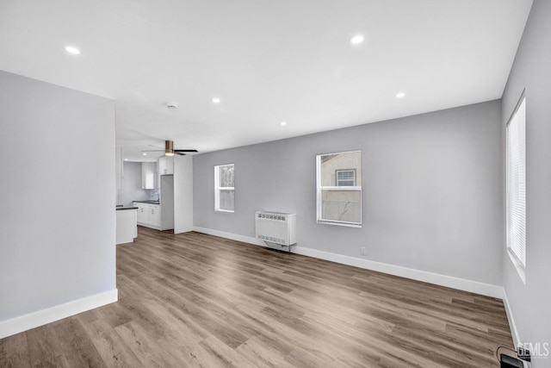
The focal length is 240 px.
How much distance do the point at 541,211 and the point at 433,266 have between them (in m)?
2.45

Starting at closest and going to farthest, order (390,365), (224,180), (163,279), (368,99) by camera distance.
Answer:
1. (390,365)
2. (368,99)
3. (163,279)
4. (224,180)

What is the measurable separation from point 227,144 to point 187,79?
3510mm

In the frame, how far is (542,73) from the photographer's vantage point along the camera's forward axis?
1.27 m

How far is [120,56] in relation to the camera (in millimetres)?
1909

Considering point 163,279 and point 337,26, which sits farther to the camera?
point 163,279

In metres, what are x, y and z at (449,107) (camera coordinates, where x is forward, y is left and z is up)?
(3.21, -2.36, 1.04)

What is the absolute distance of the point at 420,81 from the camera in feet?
7.89

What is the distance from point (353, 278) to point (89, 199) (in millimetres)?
3636

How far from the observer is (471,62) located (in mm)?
2045

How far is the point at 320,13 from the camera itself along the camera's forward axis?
145cm

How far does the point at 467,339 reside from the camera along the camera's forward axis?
2154mm

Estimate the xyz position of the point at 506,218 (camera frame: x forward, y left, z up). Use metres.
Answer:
(2.59, -2.54, -0.38)

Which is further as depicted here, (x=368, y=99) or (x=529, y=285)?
(x=368, y=99)

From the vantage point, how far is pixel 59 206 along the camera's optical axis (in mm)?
2488

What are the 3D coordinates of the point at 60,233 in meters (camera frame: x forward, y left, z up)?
(2.49, 2.26, -0.53)

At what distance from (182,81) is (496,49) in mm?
2718

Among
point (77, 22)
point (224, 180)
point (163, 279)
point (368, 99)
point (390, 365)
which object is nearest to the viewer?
point (77, 22)

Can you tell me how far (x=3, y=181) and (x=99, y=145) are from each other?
849 millimetres

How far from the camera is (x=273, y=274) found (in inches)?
150

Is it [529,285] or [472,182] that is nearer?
[529,285]

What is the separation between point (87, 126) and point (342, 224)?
13.0 feet

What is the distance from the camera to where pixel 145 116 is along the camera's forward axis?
351cm
